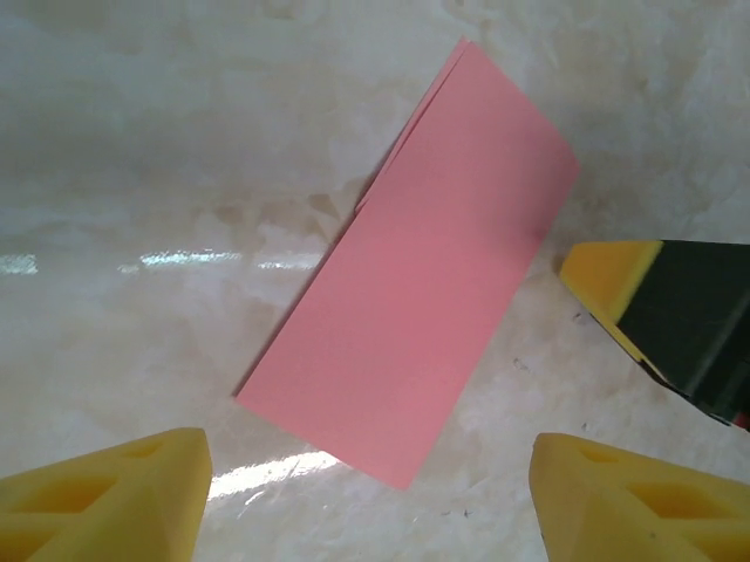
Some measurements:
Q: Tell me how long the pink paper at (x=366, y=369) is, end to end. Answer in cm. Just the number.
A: 19.5
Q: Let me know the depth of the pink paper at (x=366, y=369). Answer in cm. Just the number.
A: 20.0
